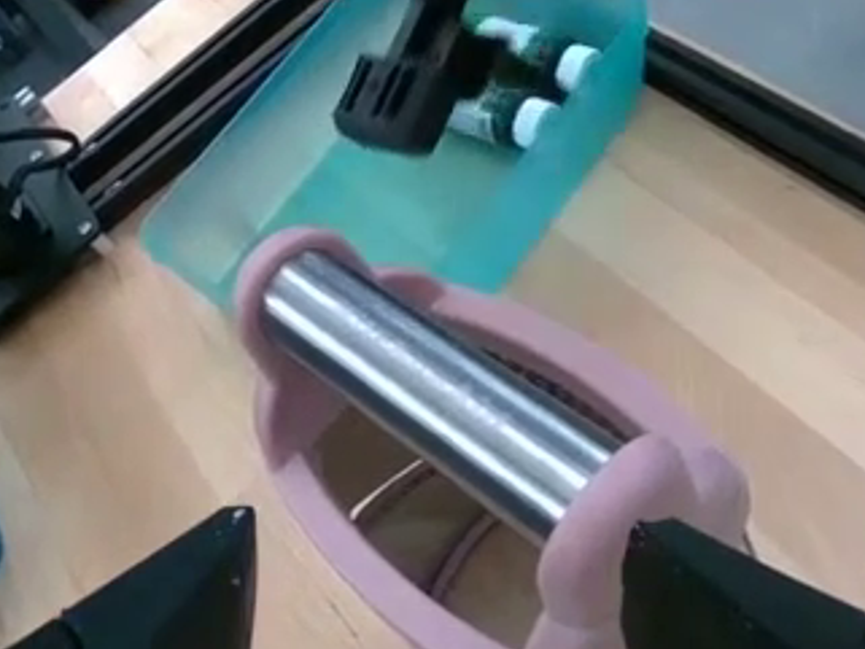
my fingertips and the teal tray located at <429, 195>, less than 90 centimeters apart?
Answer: Yes.
